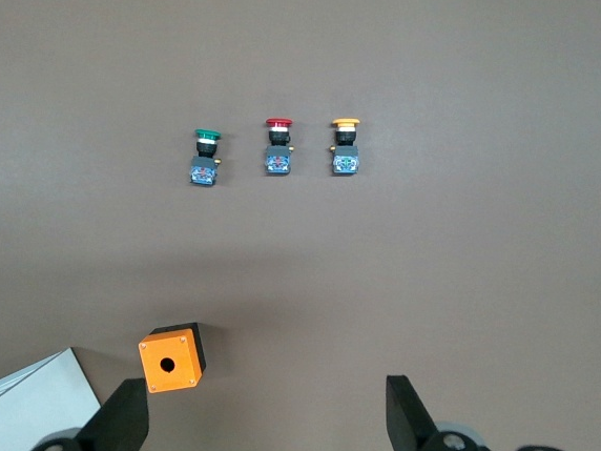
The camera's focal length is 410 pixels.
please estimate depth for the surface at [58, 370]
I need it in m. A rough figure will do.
0.59 m.
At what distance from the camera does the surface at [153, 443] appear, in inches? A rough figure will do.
Estimated at 26 in.
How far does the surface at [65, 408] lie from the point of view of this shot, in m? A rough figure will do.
The depth is 0.57 m.
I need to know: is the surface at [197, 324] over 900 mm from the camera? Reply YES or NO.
NO
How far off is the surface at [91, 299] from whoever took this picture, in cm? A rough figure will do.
Depth: 64 cm.
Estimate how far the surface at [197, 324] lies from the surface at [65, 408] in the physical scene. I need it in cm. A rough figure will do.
Estimated: 22 cm.
